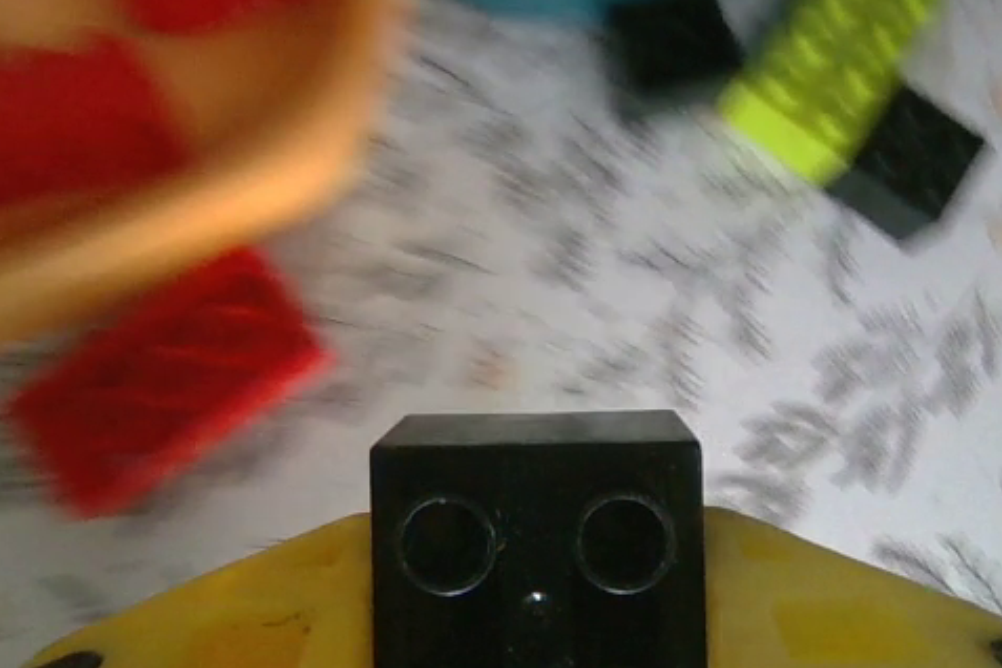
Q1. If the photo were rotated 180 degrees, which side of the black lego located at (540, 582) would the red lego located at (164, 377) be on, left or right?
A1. Right

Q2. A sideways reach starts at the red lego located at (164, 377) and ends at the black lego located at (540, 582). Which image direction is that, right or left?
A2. Right

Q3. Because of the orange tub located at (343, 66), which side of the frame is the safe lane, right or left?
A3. Right

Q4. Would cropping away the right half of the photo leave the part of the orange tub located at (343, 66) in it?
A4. Yes

